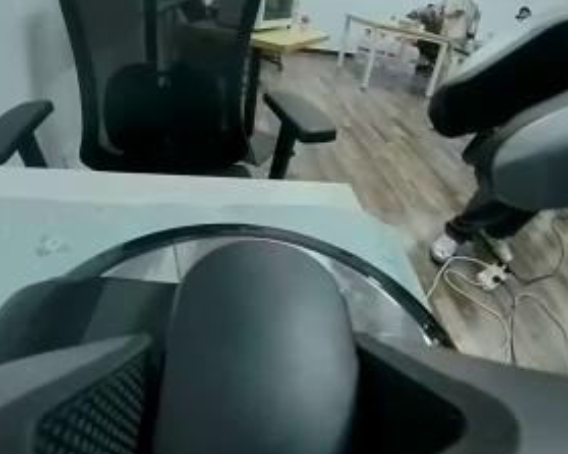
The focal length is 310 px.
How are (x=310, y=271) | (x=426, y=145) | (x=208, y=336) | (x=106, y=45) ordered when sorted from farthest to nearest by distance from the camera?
(x=426, y=145)
(x=106, y=45)
(x=310, y=271)
(x=208, y=336)

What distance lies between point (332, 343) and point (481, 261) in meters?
1.66

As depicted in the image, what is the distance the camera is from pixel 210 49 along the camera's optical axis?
70.7cm

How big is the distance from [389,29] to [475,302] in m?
3.14

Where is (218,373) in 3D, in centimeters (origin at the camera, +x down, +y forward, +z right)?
(3.9, 7.8, -1.7)

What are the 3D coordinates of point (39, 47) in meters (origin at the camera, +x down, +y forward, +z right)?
(-0.492, 0.617, -0.684)

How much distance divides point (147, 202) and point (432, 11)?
4.61 meters

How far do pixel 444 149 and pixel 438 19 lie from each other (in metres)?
2.20

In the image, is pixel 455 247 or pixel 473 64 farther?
pixel 455 247

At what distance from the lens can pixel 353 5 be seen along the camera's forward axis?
3.85 meters

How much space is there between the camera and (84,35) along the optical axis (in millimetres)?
586

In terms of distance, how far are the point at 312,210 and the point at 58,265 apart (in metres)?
0.22

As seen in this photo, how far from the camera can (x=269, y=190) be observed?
301mm

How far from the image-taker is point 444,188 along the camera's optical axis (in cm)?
194.7

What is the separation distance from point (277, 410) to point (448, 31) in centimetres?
443.2

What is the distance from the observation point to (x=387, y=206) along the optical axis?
1682 mm

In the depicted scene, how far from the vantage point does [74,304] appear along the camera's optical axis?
0.10m

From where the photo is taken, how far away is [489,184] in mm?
81

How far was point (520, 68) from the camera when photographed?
103 mm

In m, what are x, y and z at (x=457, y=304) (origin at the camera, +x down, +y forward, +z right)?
(0.334, 1.222, 0.725)

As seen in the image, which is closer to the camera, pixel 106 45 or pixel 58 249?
pixel 58 249

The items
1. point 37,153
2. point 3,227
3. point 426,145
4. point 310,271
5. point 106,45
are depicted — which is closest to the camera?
point 310,271

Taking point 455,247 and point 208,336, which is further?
point 455,247
